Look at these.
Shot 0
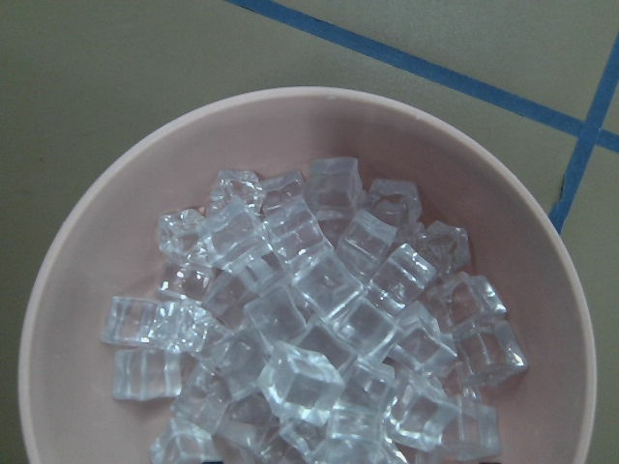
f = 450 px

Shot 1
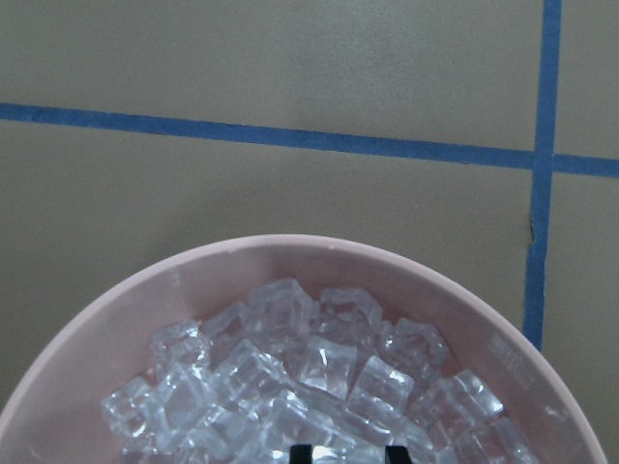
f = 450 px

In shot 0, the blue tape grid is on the right.
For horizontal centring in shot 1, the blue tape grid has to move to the left.
